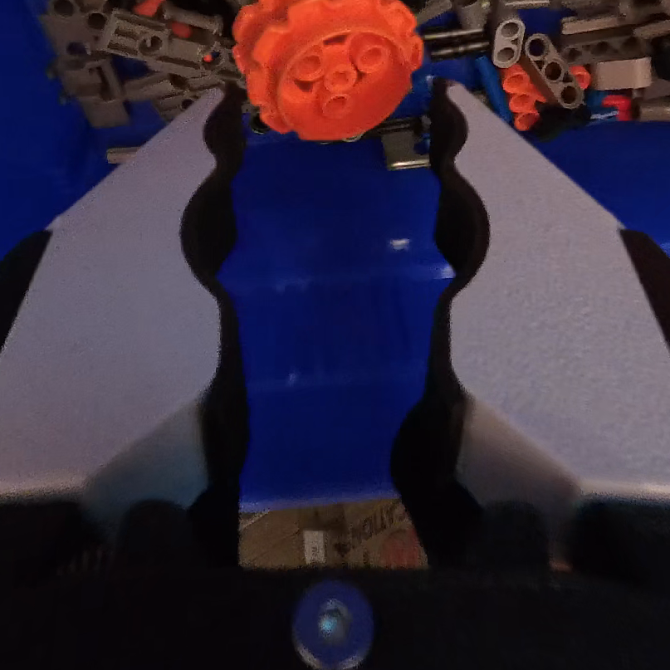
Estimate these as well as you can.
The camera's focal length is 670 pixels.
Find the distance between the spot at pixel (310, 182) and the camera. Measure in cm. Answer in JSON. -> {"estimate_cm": 19.0}
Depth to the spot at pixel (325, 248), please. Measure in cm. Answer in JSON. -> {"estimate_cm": 18.2}
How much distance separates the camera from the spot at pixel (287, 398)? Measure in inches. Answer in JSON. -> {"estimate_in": 6.6}
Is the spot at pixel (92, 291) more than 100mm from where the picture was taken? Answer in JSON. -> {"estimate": false}
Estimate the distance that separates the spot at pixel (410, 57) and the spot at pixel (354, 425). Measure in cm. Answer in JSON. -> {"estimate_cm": 8.5}
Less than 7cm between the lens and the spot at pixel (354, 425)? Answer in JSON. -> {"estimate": false}
